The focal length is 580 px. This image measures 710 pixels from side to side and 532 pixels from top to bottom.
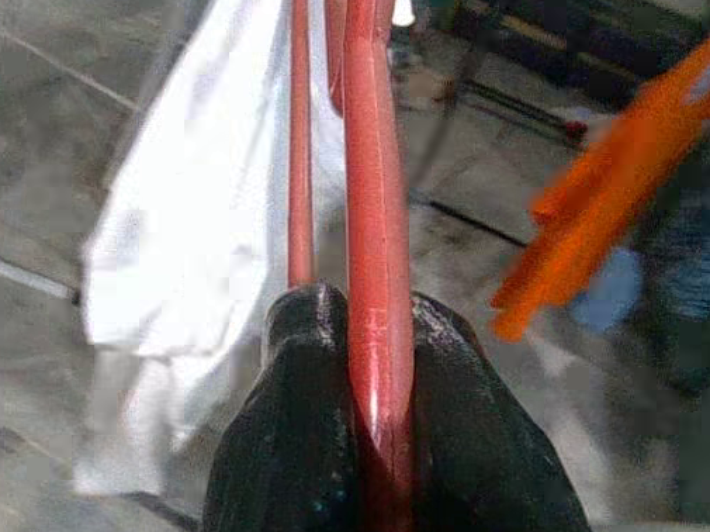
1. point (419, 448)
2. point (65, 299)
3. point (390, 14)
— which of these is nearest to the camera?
point (419, 448)

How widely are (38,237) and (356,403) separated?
3.641 ft

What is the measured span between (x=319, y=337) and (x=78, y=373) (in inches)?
37.05

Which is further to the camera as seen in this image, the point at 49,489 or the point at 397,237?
the point at 49,489

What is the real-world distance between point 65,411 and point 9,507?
0.484 ft

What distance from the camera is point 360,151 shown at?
0.078 metres

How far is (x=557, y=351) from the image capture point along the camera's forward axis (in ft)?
3.753

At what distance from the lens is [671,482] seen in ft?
3.202

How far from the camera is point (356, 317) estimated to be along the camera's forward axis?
6.8 centimetres

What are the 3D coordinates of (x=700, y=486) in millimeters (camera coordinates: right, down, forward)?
(525, 335, 888)

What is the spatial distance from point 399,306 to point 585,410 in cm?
110.0

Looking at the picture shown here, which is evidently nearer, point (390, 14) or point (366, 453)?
point (366, 453)

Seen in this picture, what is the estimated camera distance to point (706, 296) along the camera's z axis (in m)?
0.894

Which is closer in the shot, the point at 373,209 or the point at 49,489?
the point at 373,209

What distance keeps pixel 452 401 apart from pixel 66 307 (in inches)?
40.21

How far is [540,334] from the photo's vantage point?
1167mm

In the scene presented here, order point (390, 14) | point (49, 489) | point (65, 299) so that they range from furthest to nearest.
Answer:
point (65, 299), point (49, 489), point (390, 14)

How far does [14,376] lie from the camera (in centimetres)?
84.9

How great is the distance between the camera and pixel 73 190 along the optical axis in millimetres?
1115

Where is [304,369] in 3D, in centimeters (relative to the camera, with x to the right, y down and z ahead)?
(-0.6, 1.2, 6.4)

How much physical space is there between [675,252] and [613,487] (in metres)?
0.394

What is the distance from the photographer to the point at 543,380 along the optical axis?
107.3 centimetres

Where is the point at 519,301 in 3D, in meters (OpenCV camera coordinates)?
(0.310, 0.069, 1.101)
